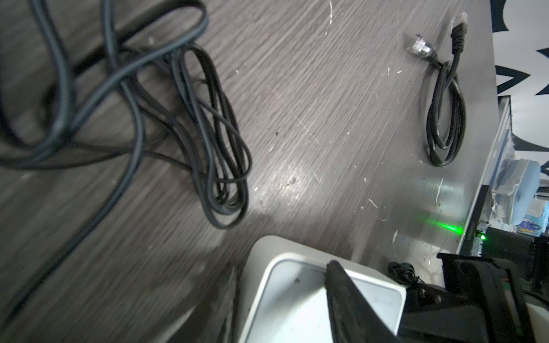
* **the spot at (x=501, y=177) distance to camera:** 420 mm
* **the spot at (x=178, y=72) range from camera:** 65 mm
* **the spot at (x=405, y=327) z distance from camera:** 139 mm
